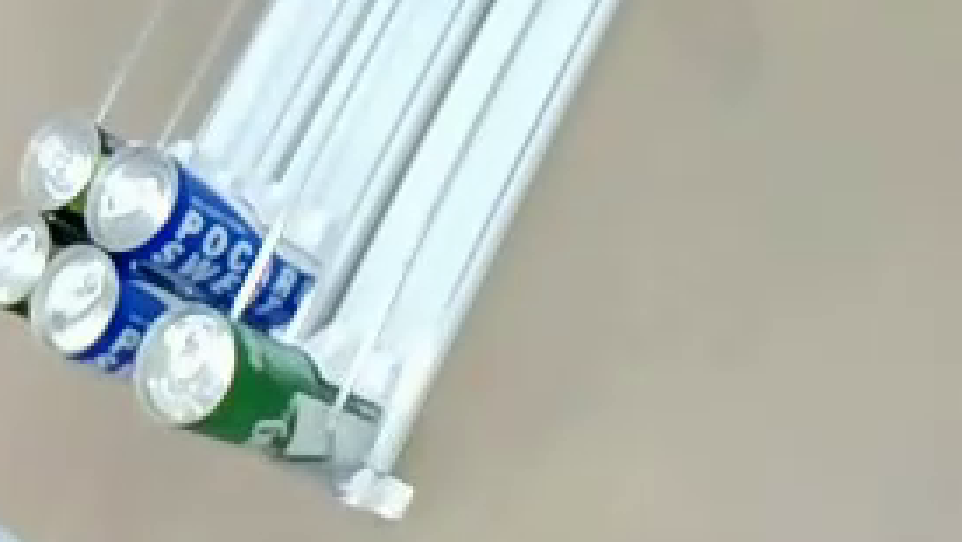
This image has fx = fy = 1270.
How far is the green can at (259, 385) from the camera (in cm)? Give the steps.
True size: about 4.7 cm
Endpoints: (240, 443), (274, 340)
Size in pixels = sqrt((274 - 240)^2 + (443 - 340)^2) = 108 px
Distance from the camera = focal length * true size / size in pixels = 1270 * 4.7 / 108 = 55.3 cm
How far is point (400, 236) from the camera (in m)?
0.655
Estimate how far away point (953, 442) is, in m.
0.536
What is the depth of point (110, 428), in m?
0.688
